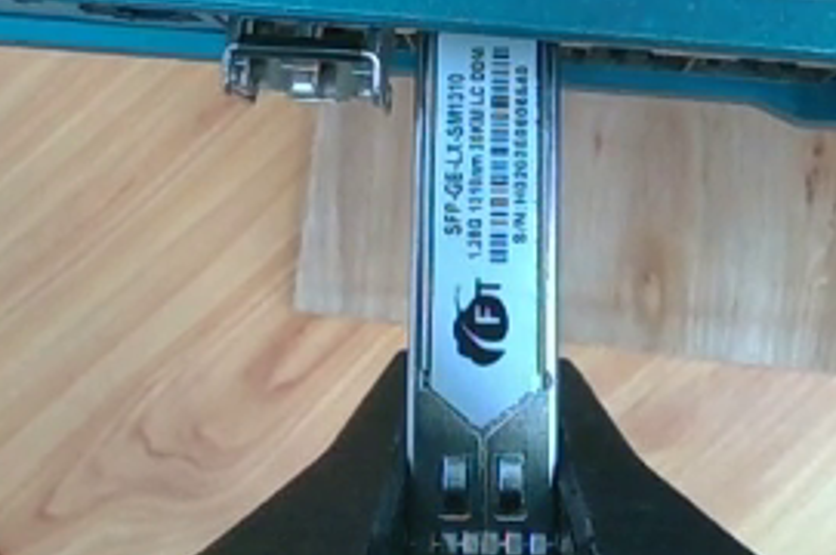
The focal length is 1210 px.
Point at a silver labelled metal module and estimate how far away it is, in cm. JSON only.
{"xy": [482, 445], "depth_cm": 11.4}
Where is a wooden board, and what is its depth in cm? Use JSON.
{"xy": [729, 235], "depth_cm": 39.0}
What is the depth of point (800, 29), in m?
0.098
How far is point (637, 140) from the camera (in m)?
0.392
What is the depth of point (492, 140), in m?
0.115
